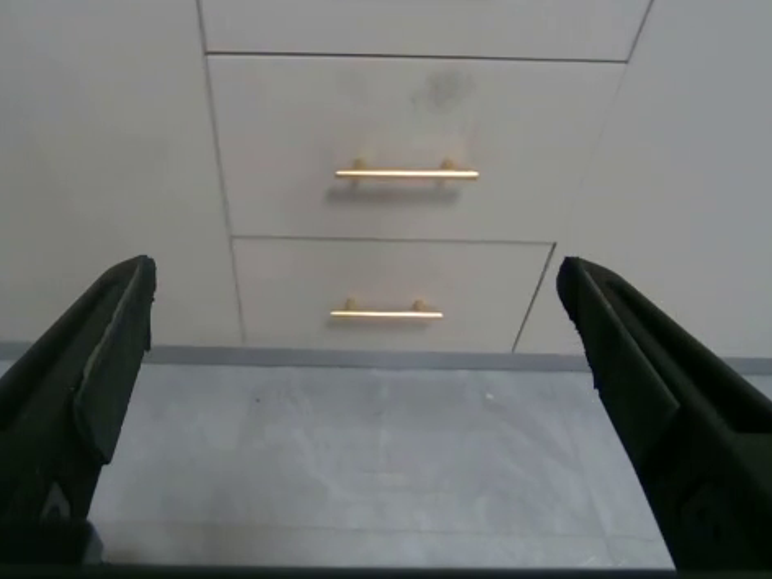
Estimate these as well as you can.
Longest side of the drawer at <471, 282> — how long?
Estimated 0.40 m.
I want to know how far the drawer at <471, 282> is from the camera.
Looks like 0.73 m.
